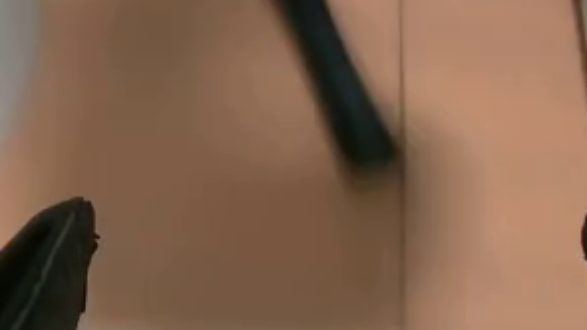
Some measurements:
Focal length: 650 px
In this image, the depth of the spoon seen at 297,16 is roughly twenty-eight centimetres.
The nearer to the camera, of the spot at pixel 321,18 and the spot at pixel 259,275, is the spot at pixel 259,275.
The distance between the lens and the spot at pixel 448,185 is twenty-five centimetres.
Relative to the camera, the spot at pixel 363,205 sits at a depth of twenty-four centimetres.
The spot at pixel 301,229 lies at roughly twenty-four centimetres from the camera.
